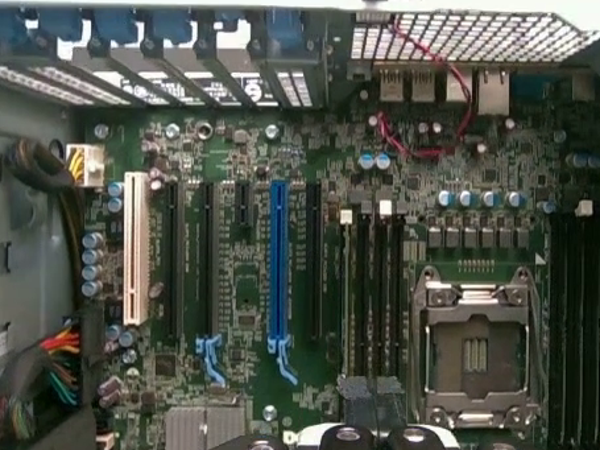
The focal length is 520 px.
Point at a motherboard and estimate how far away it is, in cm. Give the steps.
Position in the image: (288, 257)
Opposite edges: (102, 298), (550, 249)
Size in the image = √((550 - 102)² + (298 - 249)²) = 451 px
Actual size ≈ 27.0 cm
Distance from the camera = focal length × actual size / size in the image = 520 × 27.0 / 451 = 31.1 cm
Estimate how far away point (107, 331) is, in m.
0.300
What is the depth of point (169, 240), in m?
0.299
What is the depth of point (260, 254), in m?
0.309
